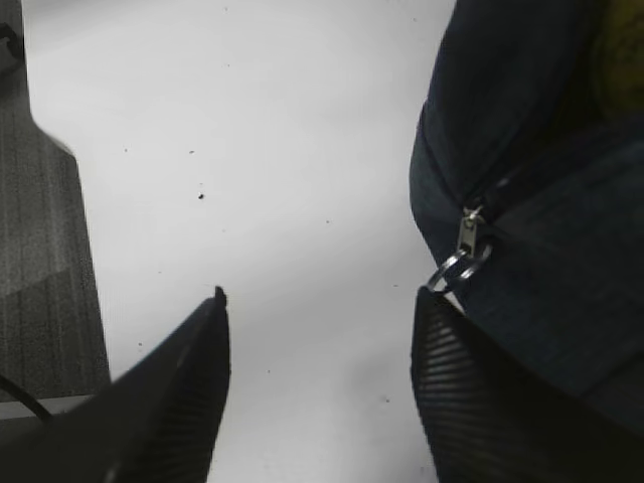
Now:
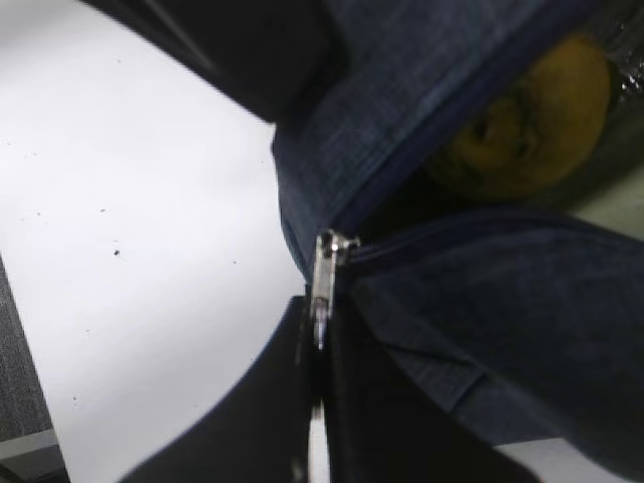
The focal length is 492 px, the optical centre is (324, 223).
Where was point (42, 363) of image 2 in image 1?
[109, 301]
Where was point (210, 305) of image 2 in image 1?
[295, 262]
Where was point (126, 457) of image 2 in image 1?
hidden
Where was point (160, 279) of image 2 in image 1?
[243, 228]
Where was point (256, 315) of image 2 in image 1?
[346, 279]
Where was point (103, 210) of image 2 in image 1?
[192, 152]
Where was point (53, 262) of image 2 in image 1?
[133, 198]
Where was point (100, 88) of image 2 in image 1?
[199, 30]
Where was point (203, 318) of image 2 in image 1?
[286, 275]
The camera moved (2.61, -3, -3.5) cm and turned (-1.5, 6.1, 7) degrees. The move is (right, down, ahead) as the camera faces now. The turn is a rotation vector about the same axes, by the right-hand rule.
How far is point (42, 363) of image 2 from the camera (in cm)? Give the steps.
In image 1: (109, 301)
Lens distortion: small
With the camera's turn undone = (109, 301) rotated by (1.5, -6.1, -7) degrees = (56, 322)
Parallax in y = 322 − 363 = -41 px
Pixels from centre = 322 − 223 = 99 px
Depth = (focal length × move down − pixels from centre × move ahead) / parallax = (492 × (-3) − 99 × (-3.5)) / (-41) = (-1476 − (-346.5)) / (-41) = -1129.5 / (-41) = 27.5 cm
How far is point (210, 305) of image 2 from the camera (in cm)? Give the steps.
In image 1: (295, 262)
Lens distortion: small
With the camera's turn undone = (295, 262) rotated by (1.5, -6.1, -7) degrees = (246, 256)
Parallax in y = 256 − 305 = -49 px
Pixels from centre = 256 − 223 = 33 px
Depth = (focal length × move down − pixels from centre × move ahead) / parallax = (492 × (-3) − 33 × (-3.5)) / (-49) = (-1476 − (-115.5)) / (-49) = -1360.5 / (-49) = 27.8 cm
